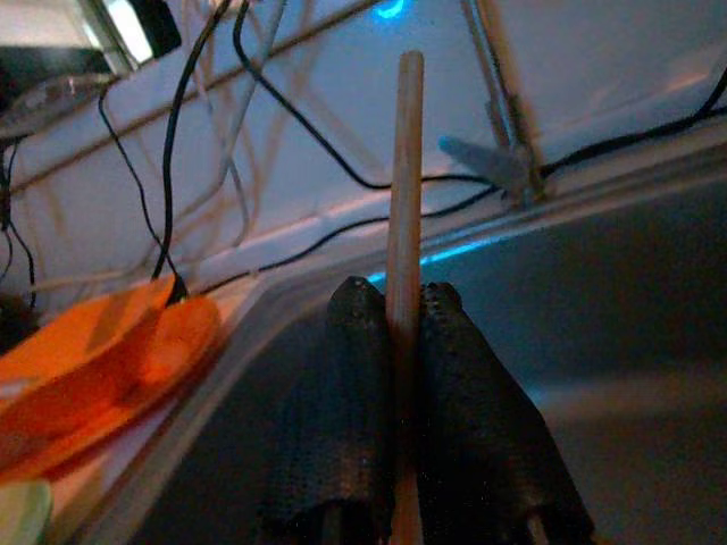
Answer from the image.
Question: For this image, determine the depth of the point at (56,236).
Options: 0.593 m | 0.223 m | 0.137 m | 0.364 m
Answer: 0.593 m

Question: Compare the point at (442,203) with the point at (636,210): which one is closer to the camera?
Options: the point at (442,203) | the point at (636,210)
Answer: the point at (636,210)

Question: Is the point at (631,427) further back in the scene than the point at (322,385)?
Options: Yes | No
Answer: Yes

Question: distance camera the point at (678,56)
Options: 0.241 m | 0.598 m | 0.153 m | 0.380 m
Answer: 0.380 m

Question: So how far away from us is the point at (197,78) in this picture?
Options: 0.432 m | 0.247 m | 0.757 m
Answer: 0.432 m

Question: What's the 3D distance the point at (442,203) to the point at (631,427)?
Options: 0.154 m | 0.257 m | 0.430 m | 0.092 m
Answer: 0.257 m

